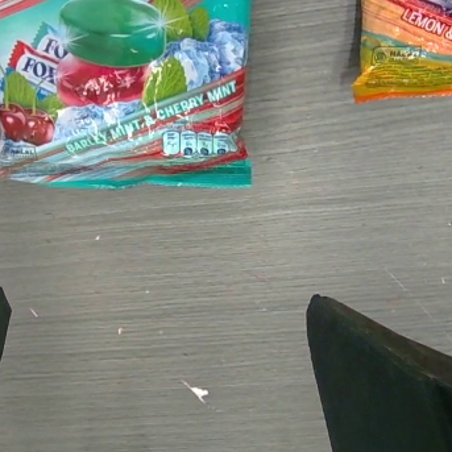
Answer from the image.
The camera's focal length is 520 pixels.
(1) Sweeping sideways from the photo's centre, which direction gets you to the edge without ever passing the teal Mint Blossom packet at pixel <116, 56>, left or right?
Solution: right
(2) If the camera swivels sideways, in which direction, left or right, is the teal Mint Blossom packet at pixel <116, 56> lost before it is ever centred?
Solution: right
